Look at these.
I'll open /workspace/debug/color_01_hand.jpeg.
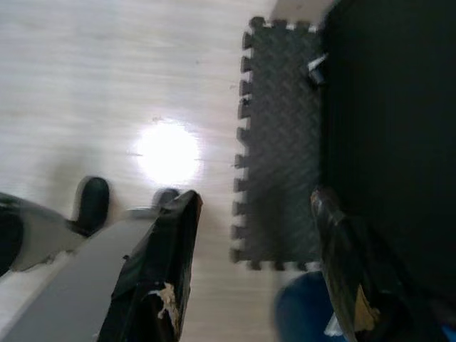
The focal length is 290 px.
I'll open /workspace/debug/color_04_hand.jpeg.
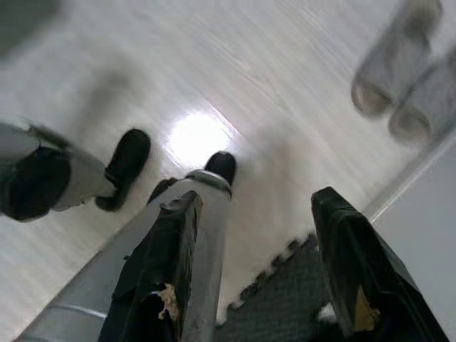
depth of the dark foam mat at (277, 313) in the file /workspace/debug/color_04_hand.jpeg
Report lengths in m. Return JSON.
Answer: {"result_m": 0.620}
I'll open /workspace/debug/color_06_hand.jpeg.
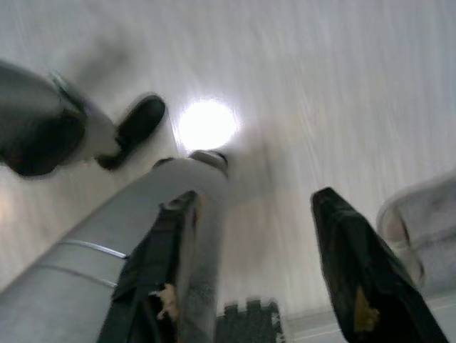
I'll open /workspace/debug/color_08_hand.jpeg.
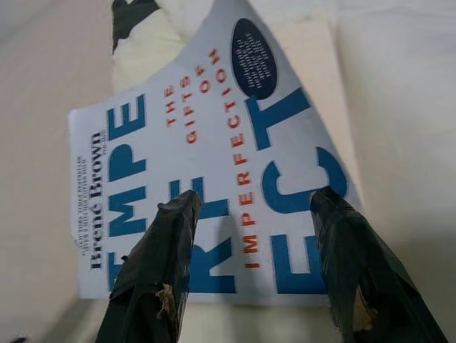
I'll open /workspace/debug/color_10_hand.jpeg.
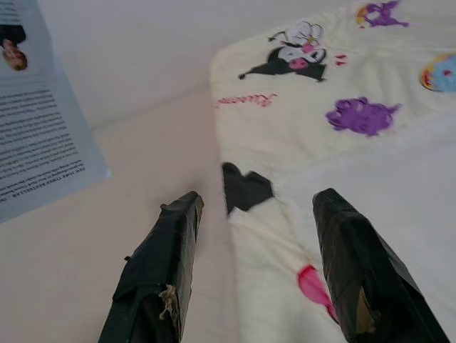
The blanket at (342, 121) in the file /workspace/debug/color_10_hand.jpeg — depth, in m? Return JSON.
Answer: {"result_m": 0.477}
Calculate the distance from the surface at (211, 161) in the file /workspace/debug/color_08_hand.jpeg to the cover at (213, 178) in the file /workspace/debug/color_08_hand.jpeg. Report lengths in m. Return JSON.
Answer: {"result_m": 0.009}
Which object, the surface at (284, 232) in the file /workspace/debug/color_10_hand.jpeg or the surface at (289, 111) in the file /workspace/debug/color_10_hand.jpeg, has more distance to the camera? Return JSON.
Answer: {"result": "surface at (289, 111) in the file /workspace/debug/color_10_hand.jpeg"}
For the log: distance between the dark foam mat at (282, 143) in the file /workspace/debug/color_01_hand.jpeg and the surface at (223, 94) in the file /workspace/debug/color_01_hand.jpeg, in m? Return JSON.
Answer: {"result_m": 0.174}
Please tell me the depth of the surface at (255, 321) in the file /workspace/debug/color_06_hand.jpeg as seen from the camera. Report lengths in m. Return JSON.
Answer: {"result_m": 0.627}
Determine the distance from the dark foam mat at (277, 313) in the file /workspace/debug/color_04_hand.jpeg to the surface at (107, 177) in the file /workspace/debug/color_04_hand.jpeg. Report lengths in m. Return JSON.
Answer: {"result_m": 0.450}
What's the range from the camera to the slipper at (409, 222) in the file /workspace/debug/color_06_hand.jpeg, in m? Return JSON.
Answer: {"result_m": 0.612}
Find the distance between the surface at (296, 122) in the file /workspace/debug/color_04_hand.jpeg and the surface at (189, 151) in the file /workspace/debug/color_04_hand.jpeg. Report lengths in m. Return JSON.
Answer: {"result_m": 0.239}
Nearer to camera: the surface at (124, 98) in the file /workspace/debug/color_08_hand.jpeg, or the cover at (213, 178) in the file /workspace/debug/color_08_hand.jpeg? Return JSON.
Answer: {"result": "cover at (213, 178) in the file /workspace/debug/color_08_hand.jpeg"}
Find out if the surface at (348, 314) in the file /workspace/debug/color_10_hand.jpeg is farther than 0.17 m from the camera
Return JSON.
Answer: {"result": false}
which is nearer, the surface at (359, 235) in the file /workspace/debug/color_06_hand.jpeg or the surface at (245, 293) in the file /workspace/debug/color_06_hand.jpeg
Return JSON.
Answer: {"result": "surface at (359, 235) in the file /workspace/debug/color_06_hand.jpeg"}
